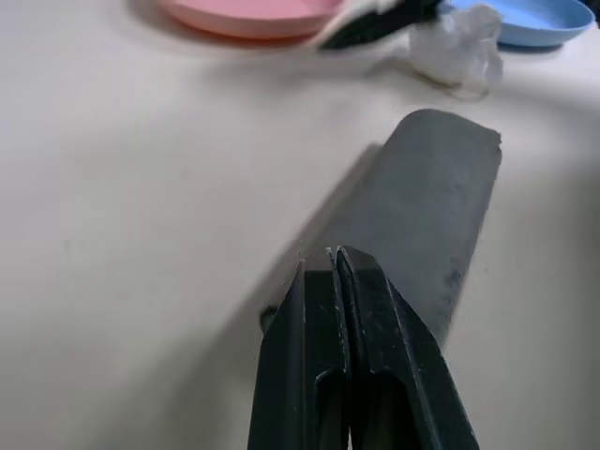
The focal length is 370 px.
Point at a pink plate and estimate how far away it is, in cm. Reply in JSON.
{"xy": [248, 19], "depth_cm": 27.7}
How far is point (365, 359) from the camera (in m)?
0.059
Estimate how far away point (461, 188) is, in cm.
16.1
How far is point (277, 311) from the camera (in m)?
0.070
